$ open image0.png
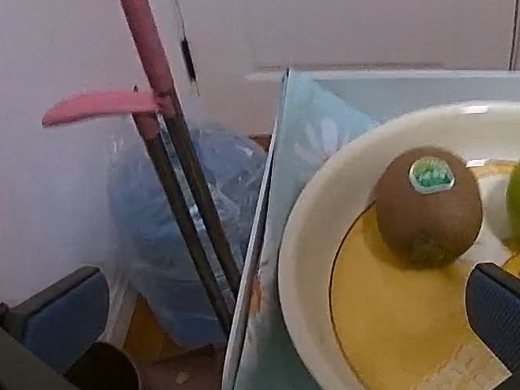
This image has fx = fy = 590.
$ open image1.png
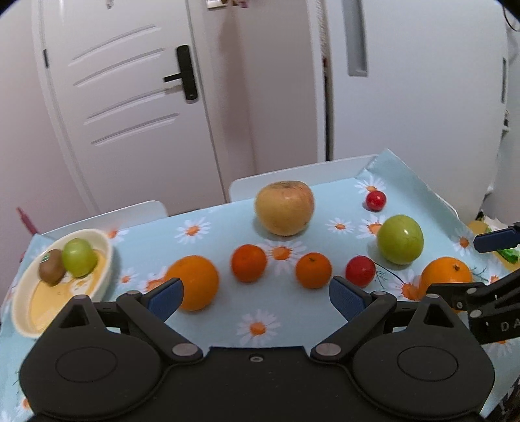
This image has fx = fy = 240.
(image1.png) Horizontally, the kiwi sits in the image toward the left.
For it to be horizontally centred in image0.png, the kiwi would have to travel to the left.
